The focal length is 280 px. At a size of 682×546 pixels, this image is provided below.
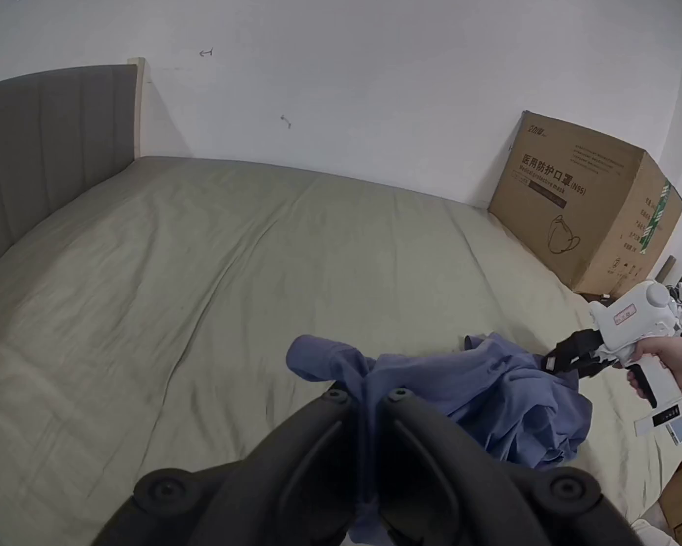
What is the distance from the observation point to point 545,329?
47.0 centimetres

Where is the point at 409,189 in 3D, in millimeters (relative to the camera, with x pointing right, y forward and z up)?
(272, 1063, 336)

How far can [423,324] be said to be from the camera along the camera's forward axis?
0.42 m

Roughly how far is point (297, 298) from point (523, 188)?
1005mm

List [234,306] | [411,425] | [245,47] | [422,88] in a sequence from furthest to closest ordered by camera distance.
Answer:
[422,88]
[245,47]
[234,306]
[411,425]

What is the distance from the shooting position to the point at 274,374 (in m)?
0.30

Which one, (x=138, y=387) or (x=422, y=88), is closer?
(x=138, y=387)

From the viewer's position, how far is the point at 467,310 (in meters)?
0.47

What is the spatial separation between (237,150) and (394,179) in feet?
2.01

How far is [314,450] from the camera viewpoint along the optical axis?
67mm

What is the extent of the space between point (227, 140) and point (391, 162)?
63.0 cm

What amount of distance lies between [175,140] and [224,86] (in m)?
0.28

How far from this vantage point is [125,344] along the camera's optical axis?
0.27 m

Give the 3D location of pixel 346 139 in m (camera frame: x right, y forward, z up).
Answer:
(0.014, 0.947, 0.487)

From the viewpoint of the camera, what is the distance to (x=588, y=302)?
2.069ft

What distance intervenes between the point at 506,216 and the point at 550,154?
329 millimetres

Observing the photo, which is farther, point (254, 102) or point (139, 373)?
point (254, 102)

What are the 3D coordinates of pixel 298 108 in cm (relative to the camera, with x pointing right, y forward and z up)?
(-16.0, 86.2, 57.4)

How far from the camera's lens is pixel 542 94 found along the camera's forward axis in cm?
82.5

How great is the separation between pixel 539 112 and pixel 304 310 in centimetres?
128.1

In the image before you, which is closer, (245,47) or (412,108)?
(245,47)

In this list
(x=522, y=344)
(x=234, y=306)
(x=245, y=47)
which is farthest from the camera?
(x=245, y=47)

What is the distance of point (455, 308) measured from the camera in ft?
1.55
